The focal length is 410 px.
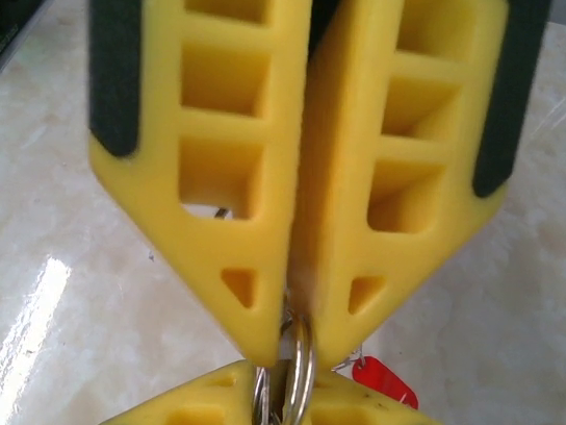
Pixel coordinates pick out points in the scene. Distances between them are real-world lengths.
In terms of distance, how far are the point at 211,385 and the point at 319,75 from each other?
59mm

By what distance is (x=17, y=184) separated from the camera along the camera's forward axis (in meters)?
0.30

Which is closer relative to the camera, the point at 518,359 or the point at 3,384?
the point at 3,384

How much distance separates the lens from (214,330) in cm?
26.6

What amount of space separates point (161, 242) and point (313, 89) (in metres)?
0.04

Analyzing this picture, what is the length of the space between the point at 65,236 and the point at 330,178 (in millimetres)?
278

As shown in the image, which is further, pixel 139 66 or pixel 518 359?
pixel 518 359

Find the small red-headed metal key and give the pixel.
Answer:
[385, 382]

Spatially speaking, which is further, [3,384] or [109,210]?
[109,210]

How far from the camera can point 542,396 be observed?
281mm

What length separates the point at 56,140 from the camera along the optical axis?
32.6 centimetres

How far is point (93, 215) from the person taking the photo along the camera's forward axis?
0.971 feet

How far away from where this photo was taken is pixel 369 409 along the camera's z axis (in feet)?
0.22

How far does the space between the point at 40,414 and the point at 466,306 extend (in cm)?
29.4

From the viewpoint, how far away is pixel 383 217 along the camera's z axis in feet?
0.21

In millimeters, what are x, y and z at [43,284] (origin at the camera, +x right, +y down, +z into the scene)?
(-159, 48, 263)

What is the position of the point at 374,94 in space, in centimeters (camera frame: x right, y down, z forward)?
(1.2, -1.5, 5.3)

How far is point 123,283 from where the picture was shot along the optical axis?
273mm
